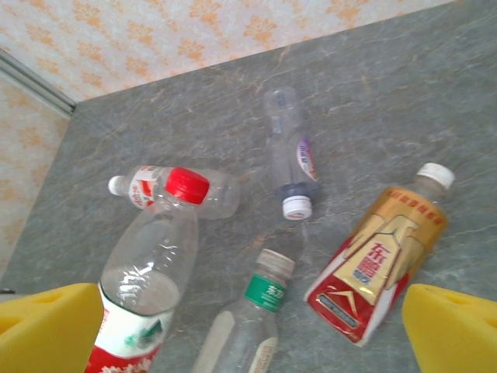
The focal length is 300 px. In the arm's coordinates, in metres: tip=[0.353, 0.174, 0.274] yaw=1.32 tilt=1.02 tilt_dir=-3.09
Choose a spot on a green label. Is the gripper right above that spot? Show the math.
Green label: at (262, 291)
Going straight down, the gripper lands at: (358, 329)
Offset right in the image ~ -0.090 m
Offset up in the image ~ 0.038 m
Image right, in the arm's axes = (cos(yaw), sin(yaw)) = (cos(1.32), sin(1.32)) = (0.248, 0.969)
Image up, in the arm's axes = (-sin(yaw), cos(yaw)) = (-0.969, 0.248)
Move = offset right * image right + offset up * image up = -0.090 * (0.248, 0.969) + 0.038 * (-0.969, 0.248) = (-0.059, -0.078) m
Target = tip + move = (0.353, 0.174) + (-0.059, -0.078) = (0.294, 0.096) m
Length of the move = sqrt((-0.059)**2 + (-0.078)**2) = 0.098 m
Lined up (within 0.02 m)? 0.098 >= 0.02, so no
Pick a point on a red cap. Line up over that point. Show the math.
Red cap: at (185, 184)
Going straight down, the gripper lands at: (358, 329)
Offset right in the image ~ -0.092 m
Offset up in the image ~ 0.096 m
Image right, in the arm's axes = (cos(yaw), sin(yaw)) = (cos(1.32), sin(1.32)) = (0.248, 0.969)
Image up, in the arm's axes = (-sin(yaw), cos(yaw)) = (-0.969, 0.248)
Move = offset right * image right + offset up * image up = -0.092 * (0.248, 0.969) + 0.096 * (-0.969, 0.248) = (-0.116, -0.065) m
Target = tip + move = (0.353, 0.174) + (-0.116, -0.065) = (0.237, 0.109) m
Length of the move = sqrt((-0.116)**2 + (-0.065)**2) = 0.133 m
Lined up before the move (within 0.02 m)? 0.133 >= 0.02, so no
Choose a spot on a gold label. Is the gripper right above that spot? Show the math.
Gold label: at (399, 231)
Going straight down, the gripper lands at: (358, 329)
Offset right in the image ~ 0.049 m
Offset up in the image ~ 0.075 m
Image right, in the arm's axes = (cos(yaw), sin(yaw)) = (cos(1.32), sin(1.32)) = (0.248, 0.969)
Image up, in the arm's axes = (-sin(yaw), cos(yaw)) = (-0.969, 0.248)
Move = offset right * image right + offset up * image up = 0.049 * (0.248, 0.969) + 0.075 * (-0.969, 0.248) = (-0.061, 0.066) m
Target = tip + move = (0.353, 0.174) + (-0.061, 0.066) = (0.292, 0.240) m
Length of the move = sqrt((-0.061)**2 + 0.066**2) = 0.090 m
Lined up (within 0.02 m)? 0.090 >= 0.02, so no
